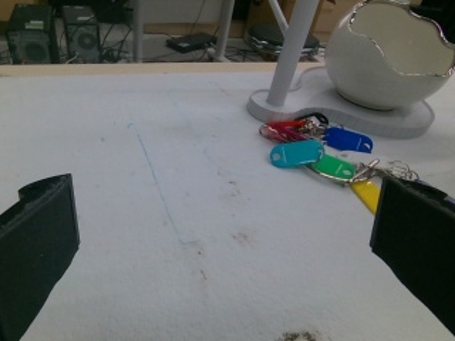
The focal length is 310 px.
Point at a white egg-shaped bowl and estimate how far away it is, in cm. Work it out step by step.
Position in the image: (370, 73)
Endpoints: (339, 26), (436, 90)
Size in pixels = √((436 - 339)² + (90 - 26)²) = 116 px
True size ≈ 12.3 cm
Depth = focal length · true size / size in pixels = 310 · 12.3 / 116 = 32.9 cm
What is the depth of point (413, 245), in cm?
7.1
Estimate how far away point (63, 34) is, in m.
1.578
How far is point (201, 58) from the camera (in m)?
2.168
